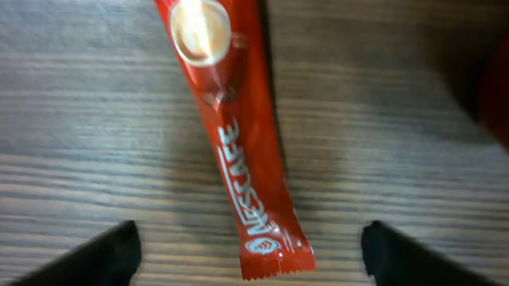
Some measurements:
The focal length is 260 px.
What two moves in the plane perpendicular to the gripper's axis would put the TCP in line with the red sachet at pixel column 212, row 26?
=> 1.1 centimeters to the left and 7.0 centimeters up
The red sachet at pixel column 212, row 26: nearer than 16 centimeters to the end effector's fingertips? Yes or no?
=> yes
